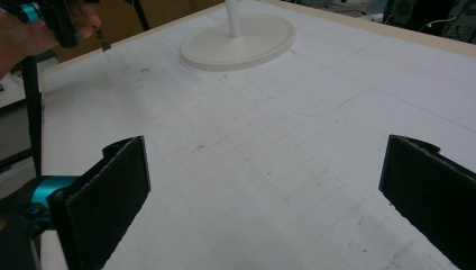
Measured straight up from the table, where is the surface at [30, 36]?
100 mm

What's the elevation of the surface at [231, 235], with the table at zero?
0 mm

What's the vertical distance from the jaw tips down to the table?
102 mm

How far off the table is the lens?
185 mm

